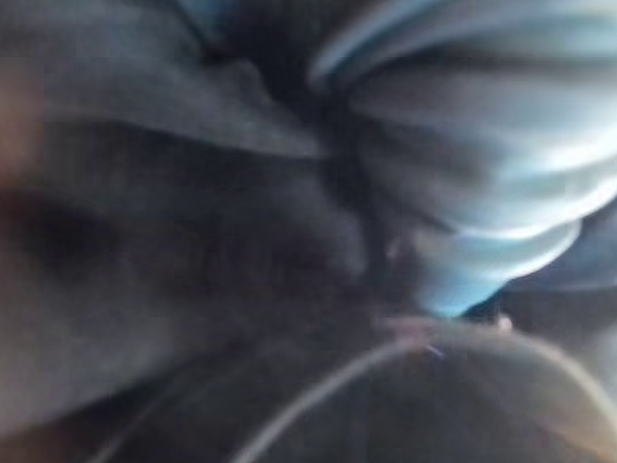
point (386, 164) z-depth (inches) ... 3
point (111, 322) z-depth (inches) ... 2
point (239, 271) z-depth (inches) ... 3
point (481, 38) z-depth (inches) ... 2
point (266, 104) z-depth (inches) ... 3
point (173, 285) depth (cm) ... 6
